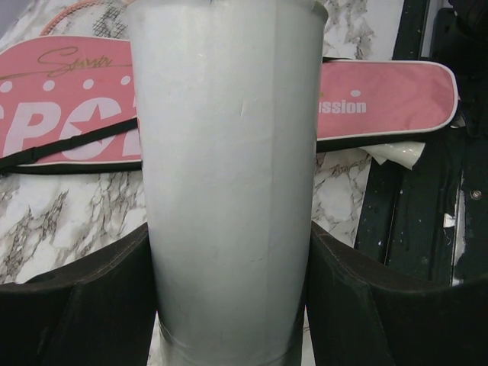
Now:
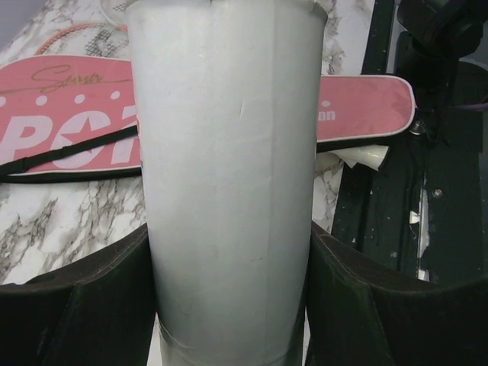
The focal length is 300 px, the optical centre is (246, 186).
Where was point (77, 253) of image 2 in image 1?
[89, 249]
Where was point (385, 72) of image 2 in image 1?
[419, 55]
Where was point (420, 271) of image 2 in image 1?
[454, 280]
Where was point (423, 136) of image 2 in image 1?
[462, 129]
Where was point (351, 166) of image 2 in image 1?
[380, 163]
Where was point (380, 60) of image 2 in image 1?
[413, 42]
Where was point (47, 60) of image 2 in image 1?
[54, 41]
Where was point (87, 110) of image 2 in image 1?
[96, 97]
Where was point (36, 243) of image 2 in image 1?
[47, 237]
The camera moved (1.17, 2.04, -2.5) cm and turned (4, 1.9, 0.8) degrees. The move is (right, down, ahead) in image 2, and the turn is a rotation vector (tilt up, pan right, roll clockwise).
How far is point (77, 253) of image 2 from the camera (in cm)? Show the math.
Match in image 1: (89, 249)
Lens distortion: small
With the camera's turn undone = (89, 249) rotated by (-4, -1.9, -0.8) degrees = (74, 275)
Disparity in y = 275 - 253 = 22 px
Pixels from centre = 275 - 186 = 89 px
Depth = (focal length * move down - pixels from centre * move ahead) / disparity = (300 * 2.04 - 89 * (-2.5)) / 22 = (612 - (-222.5)) / 22 = 834.5 / 22 = 37.9 cm
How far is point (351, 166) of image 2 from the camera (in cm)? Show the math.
Match in image 1: (380, 163)
Lens distortion: small
With the camera's turn undone = (380, 163) rotated by (-4, -1.9, -0.8) degrees = (368, 182)
Disparity in x = 368 - 351 = 17 px
Pixels from centre = 368 - 246 = 122 px
Depth = (focal length * move right - pixels from centre * move ahead) / disparity = (300 * 1.17 - 122 * (-2.5)) / 17 = (351 - (-305)) / 17 = 656 / 17 = 38.6 cm
